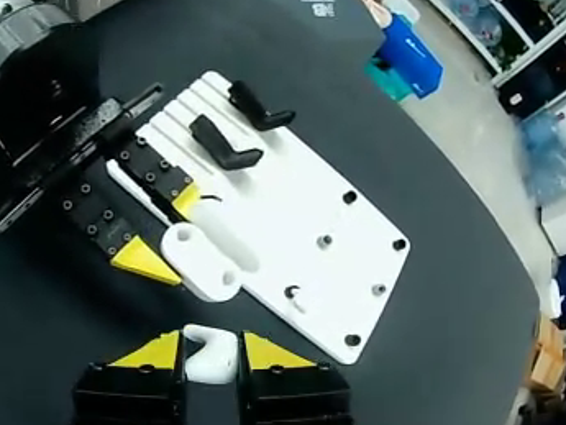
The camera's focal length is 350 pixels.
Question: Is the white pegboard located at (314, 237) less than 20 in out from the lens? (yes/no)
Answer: Yes

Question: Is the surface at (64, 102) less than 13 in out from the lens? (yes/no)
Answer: Yes

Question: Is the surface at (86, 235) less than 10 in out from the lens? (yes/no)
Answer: Yes

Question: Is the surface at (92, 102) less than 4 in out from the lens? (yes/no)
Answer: No

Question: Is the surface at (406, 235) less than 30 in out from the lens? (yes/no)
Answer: Yes

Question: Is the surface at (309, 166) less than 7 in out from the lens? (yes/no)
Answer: No

